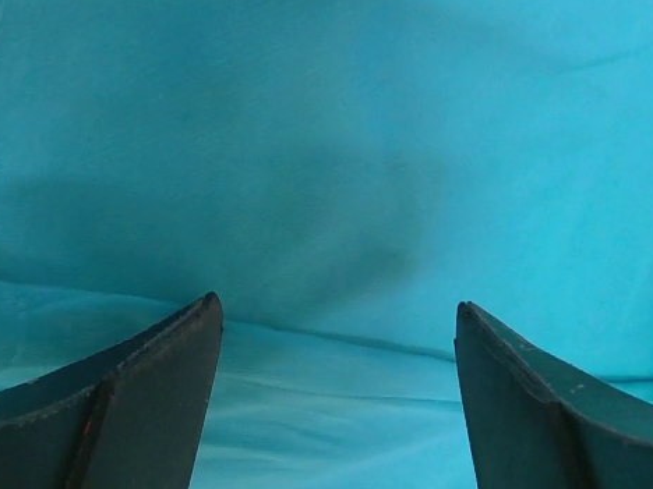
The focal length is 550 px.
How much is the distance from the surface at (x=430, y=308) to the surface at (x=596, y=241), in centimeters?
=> about 8.4 centimeters
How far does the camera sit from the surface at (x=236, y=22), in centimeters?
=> about 12.5 centimeters
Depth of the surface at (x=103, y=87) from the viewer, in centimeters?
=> about 12.1 centimeters
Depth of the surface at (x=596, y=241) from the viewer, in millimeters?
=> about 221 millimeters
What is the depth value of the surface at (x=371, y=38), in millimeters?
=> about 141 millimeters
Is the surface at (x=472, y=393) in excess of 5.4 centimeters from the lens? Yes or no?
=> yes
